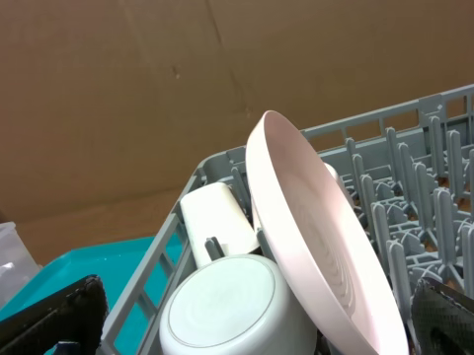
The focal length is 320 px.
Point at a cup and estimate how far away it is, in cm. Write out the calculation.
Pixel: (216, 217)
Edges: (187, 231), (243, 213)
Apparent size = sqrt((243 - 187)**2 + (231 - 213)**2) = 59 px
Actual size ~ 6.4 cm
Distance = focal length * actual size / apparent size = 320 * 6.4 / 59 = 34.7 cm
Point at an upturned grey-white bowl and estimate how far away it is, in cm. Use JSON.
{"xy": [226, 316], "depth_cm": 20.8}
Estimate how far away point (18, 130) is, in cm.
73.4
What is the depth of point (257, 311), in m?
0.203
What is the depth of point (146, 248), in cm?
50.8
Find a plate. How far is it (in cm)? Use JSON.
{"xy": [320, 237], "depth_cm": 25.9}
